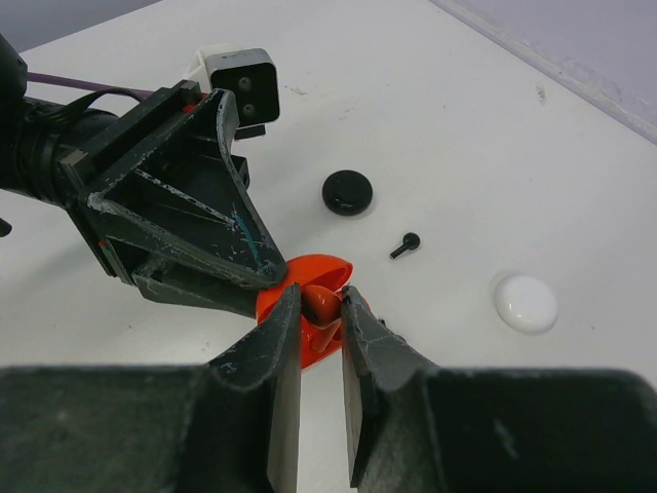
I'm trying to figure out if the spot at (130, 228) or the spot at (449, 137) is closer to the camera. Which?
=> the spot at (130, 228)
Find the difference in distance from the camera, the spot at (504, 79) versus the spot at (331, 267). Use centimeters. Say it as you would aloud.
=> thirty-three centimetres
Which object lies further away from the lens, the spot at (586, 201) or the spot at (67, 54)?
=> the spot at (67, 54)
